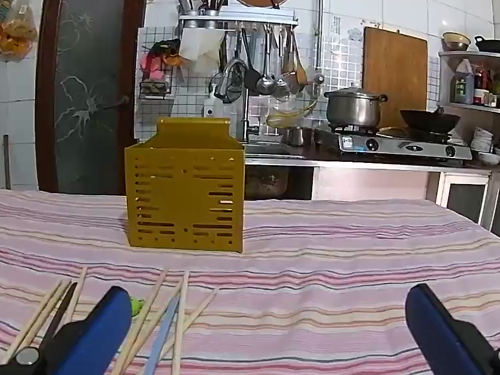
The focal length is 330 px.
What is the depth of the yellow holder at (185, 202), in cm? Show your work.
True size ≈ 15.3 cm
Edges: (125, 185), (245, 185)
Size in the image = 245 - 125 = 120 px
Depth = focal length * true size / size in the image = 330 * 15.3 / 120 = 42.1 cm
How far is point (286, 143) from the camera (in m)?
1.657
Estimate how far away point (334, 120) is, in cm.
142.3
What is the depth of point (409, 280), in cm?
34.5
